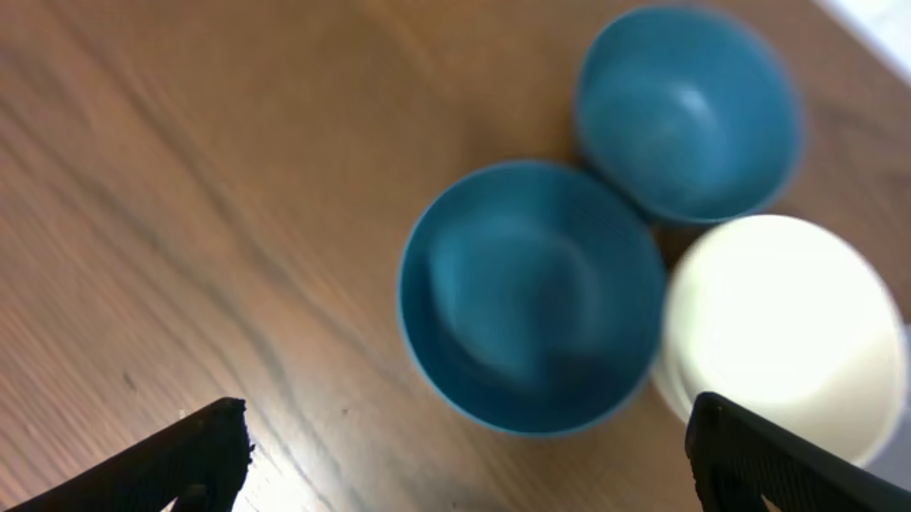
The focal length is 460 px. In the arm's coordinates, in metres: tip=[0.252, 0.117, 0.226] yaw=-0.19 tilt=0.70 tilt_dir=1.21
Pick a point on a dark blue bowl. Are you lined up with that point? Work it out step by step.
Dark blue bowl: at (531, 290)
Going straight down, the gripper lands at: (408, 381)
Offset right in the image: about 0.089 m
Offset up in the image: about 0.065 m
Image right, in the arm's axes = (cos(yaw), sin(yaw)) = (cos(-0.19), sin(-0.19)) = (0.982, -0.189)
Image up, in the arm's axes = (-sin(yaw), cos(yaw)) = (0.189, 0.982)
Move = offset right * image right + offset up * image up = 0.089 * (0.982, -0.189) + 0.065 * (0.189, 0.982) = (0.100, 0.047) m
Goal = tip + move = (0.252, 0.117) + (0.100, 0.047) = (0.352, 0.164) m
Distance to move = sqrt(0.100^2 + 0.047^2) = 0.110 m
Lined up (within 0.02 m)? 0.110 >= 0.02, so no
